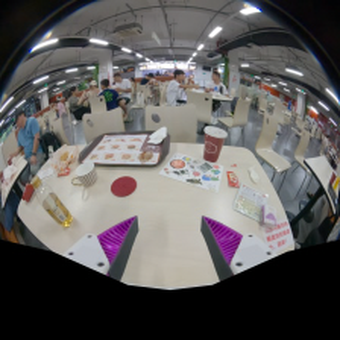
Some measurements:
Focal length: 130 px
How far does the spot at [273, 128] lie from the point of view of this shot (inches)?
The spot at [273, 128] sits about 42 inches away.

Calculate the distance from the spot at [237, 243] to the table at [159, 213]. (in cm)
Roughly 28 centimetres.

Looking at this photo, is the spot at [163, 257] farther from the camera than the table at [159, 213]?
no

